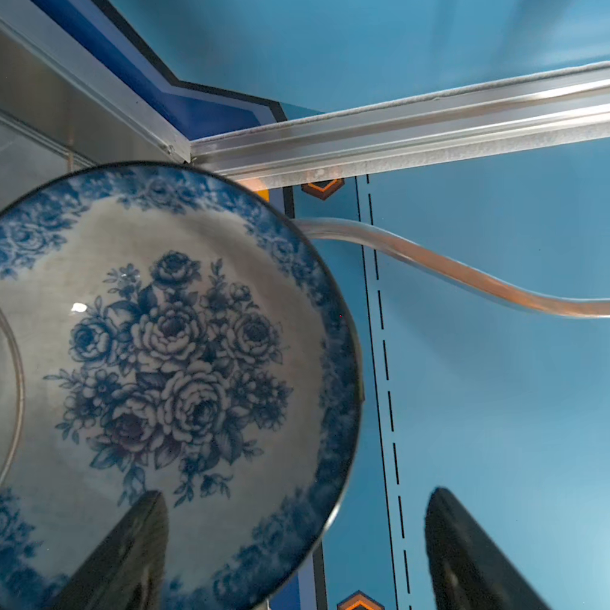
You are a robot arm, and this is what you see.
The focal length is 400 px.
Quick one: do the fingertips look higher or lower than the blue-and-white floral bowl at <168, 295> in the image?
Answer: lower
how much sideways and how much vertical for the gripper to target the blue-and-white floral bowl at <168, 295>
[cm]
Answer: 4.9 cm left and 1.6 cm up
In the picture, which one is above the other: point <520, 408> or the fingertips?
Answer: point <520, 408>
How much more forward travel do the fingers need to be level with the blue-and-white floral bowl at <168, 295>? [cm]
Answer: 6.9 cm
